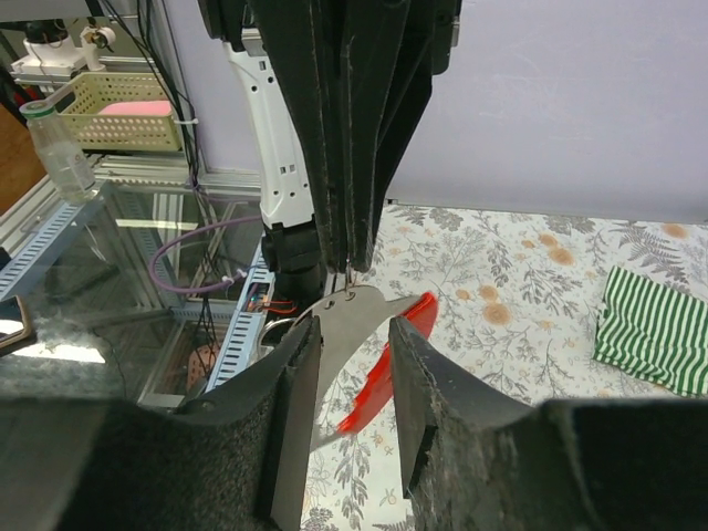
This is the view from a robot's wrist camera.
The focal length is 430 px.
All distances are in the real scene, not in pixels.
The spot at pixel <178, 289> lies at a distance from the spot at pixel <94, 69> of about 0.93 m.
The distance from the camera to the spot at pixel <550, 62> is 0.67 m.
Depth-wise, of the spot at pixel <178, 289> and the spot at pixel <147, 160>, the nearer is the spot at pixel <178, 289>.
